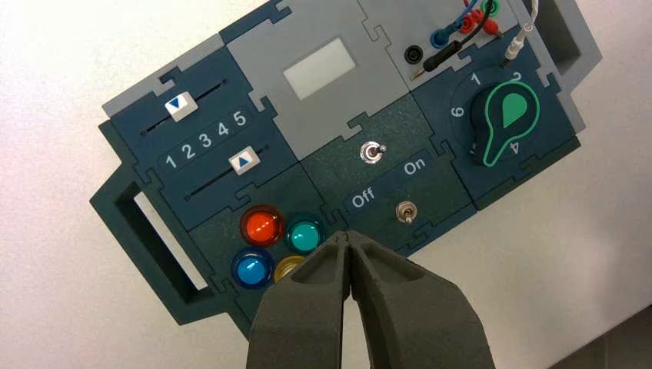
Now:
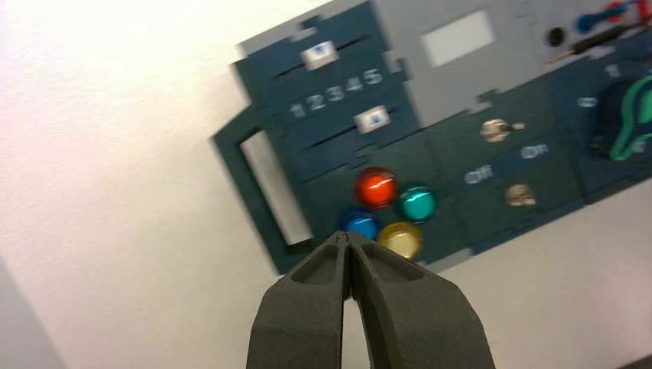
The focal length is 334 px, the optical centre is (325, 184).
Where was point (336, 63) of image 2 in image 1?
[199, 111]
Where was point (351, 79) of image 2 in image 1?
[219, 124]
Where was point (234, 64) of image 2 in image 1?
[98, 127]
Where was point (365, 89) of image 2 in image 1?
[234, 131]
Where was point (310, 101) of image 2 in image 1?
[181, 151]
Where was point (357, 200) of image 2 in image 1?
[246, 240]
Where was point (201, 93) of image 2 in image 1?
[100, 148]
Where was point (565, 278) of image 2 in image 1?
[494, 277]
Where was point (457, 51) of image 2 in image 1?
[319, 82]
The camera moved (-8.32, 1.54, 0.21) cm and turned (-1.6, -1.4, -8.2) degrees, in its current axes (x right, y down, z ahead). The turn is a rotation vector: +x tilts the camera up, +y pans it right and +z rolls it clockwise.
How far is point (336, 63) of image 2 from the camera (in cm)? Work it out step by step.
Match in image 1: (199, 111)
Lens distortion: small
Without the rotation = (199, 111) rotated by (1.6, 1.4, 8.2) degrees = (220, 85)
Disparity in x = 220 − 336 = -116 px
Pixels from centre = 220 − 325 = -105 px
Depth = (focal length × move right − pixels from centre × move ahead) / disparity = (334 × (-8.32) − (-105) × 0.21) / (-116) = (-2778.88 − (-22.05)) / (-116) = -2756.83 / (-116) = 23.8 cm
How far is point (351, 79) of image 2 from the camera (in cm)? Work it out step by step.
Match in image 1: (219, 124)
Lens distortion: small
Without the rotation = (219, 124) rotated by (1.6, 1.4, 8.2) degrees = (238, 101)
Disparity in x = 238 − 351 = -113 px
Pixels from centre = 238 − 325 = -87 px
Depth = (focal length × move right − pixels from centre × move ahead) / disparity = (334 × (-8.32) − (-87) × 0.21) / (-113) = (-2778.88 − (-18.27)) / (-113) = -2760.61 / (-113) = 24.4 cm
